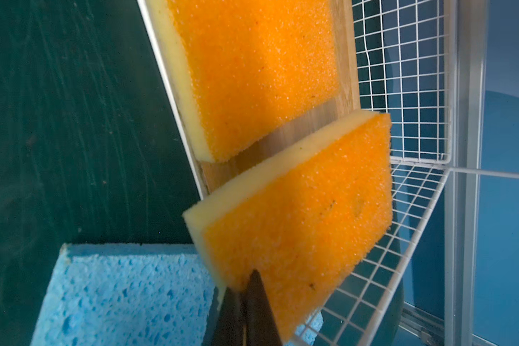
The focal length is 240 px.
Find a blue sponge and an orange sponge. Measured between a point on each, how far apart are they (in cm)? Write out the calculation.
Blue sponge: at (126, 305), depth ≈ 10.3 cm
Orange sponge: at (300, 216), depth ≈ 10.3 cm
Gap across the image ≈ 8.2 cm
Depth gap = 10.3 - 10.3 = 0.0 cm
Straight-line distance = sqrt(gap across the image^2 + depth gap^2) = sqrt(8.2^2 + 0.0^2) = 8.2 cm
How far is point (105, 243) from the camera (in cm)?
10.7
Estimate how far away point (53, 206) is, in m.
0.10
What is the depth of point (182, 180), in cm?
13.2
